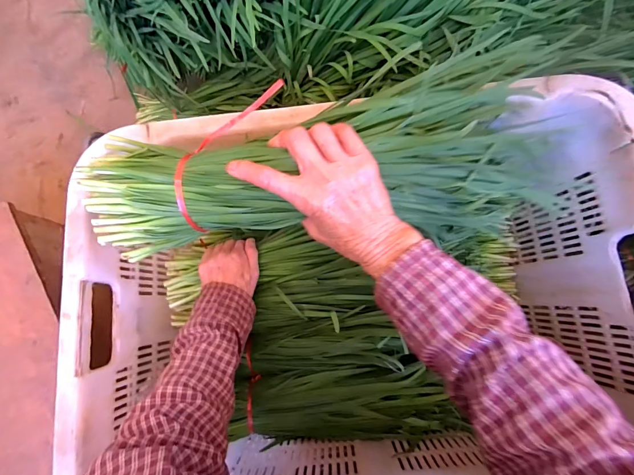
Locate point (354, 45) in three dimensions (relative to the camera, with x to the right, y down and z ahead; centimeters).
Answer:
(5.3, -27.1, 46.1)

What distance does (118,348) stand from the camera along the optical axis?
422mm

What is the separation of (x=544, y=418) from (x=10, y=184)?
1.09 meters

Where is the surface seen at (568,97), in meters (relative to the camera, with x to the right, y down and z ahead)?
(0.296, -0.165, 0.385)

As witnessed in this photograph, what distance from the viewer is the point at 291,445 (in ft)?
1.67

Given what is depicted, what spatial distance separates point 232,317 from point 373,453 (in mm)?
275

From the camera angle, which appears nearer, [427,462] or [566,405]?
[566,405]

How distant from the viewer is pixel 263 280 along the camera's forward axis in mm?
520

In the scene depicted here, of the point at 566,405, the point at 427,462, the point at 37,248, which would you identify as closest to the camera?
the point at 566,405

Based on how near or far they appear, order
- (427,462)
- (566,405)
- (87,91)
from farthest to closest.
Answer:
(87,91)
(427,462)
(566,405)

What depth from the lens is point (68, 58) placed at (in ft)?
2.74

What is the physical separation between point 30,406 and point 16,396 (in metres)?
0.02

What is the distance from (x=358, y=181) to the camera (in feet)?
0.90

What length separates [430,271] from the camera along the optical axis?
26.0cm

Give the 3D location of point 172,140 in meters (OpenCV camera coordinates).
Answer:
(-0.178, -0.120, 0.402)

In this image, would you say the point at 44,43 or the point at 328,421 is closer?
the point at 328,421

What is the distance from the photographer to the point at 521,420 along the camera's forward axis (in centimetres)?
22.3

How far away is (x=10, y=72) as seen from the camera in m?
0.82

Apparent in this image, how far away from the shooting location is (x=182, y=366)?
0.39m

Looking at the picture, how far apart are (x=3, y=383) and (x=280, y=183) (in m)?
0.48

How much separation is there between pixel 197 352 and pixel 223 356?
0.03 m

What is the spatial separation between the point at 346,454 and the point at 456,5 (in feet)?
2.07
